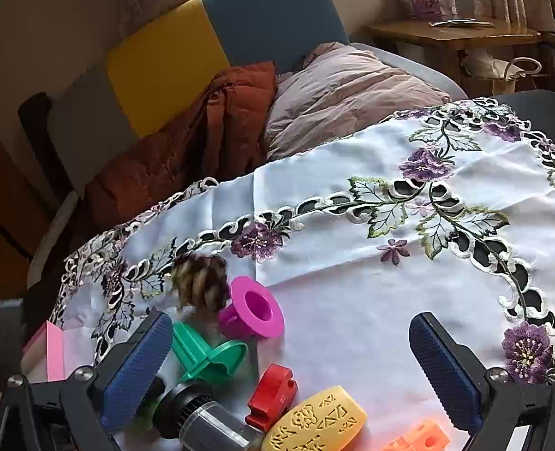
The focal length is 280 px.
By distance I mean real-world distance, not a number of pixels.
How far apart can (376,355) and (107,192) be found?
2.492 ft

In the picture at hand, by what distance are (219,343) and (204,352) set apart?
0.036 metres

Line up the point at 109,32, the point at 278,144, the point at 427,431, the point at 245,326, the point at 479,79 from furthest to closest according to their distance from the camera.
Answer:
the point at 109,32 → the point at 479,79 → the point at 278,144 → the point at 245,326 → the point at 427,431

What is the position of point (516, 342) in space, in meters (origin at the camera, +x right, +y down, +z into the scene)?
(0.171, 0.085, 0.136)

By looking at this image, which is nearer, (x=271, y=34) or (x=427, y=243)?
(x=427, y=243)

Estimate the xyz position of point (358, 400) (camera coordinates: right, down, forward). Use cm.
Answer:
(5.5, 12.1, 16.3)

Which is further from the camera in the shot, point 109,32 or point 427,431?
point 109,32

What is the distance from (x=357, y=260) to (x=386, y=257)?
2.6 cm

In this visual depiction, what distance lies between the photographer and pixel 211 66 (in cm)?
74.4

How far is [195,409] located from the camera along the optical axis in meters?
0.156

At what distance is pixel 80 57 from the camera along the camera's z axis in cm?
82.7

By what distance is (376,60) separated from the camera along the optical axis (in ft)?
1.712

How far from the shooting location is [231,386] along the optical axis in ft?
0.663

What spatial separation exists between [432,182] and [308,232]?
14.7 centimetres

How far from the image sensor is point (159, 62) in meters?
0.724

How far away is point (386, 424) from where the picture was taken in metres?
0.143

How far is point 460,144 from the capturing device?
294 mm

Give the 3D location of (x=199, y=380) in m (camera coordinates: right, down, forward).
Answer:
(-0.058, 0.113, 0.180)

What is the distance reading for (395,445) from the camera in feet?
0.388

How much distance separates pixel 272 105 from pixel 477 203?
0.493m

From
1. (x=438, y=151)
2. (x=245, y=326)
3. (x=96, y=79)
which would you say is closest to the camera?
(x=245, y=326)

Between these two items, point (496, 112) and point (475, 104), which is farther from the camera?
point (475, 104)

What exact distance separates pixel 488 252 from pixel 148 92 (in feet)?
3.072
